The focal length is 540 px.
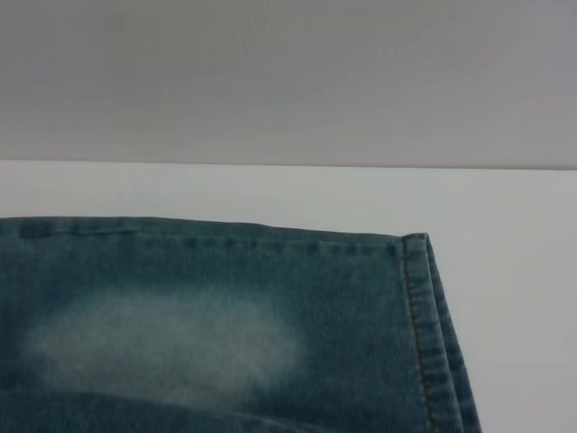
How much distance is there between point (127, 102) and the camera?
436mm

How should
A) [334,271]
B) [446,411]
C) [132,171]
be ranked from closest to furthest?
[446,411] → [334,271] → [132,171]

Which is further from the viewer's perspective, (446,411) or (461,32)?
(461,32)

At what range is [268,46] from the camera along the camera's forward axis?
1.288ft

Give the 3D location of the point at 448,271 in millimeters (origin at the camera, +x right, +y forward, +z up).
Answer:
(105, 376, -36)

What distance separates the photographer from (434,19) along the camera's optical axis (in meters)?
0.37

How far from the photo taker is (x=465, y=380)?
1.021 feet

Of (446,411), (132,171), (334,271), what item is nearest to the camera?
(446,411)

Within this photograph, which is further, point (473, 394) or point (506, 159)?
point (506, 159)

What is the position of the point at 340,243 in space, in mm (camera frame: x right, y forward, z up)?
(33, 392, -18)

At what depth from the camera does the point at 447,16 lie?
370mm

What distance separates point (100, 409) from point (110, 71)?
0.25m

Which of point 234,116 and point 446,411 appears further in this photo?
point 234,116

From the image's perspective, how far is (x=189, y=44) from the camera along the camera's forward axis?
0.39 meters

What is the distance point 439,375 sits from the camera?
31.0 centimetres

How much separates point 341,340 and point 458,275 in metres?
0.10

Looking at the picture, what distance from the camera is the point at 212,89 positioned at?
0.42 meters

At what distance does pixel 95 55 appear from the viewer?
404 millimetres

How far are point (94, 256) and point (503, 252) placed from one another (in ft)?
0.95

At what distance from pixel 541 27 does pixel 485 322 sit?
202 millimetres

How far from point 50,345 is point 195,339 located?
9.0 centimetres

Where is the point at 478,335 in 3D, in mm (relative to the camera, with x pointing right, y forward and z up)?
(112, 336, -72)

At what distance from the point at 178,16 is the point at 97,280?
190 millimetres
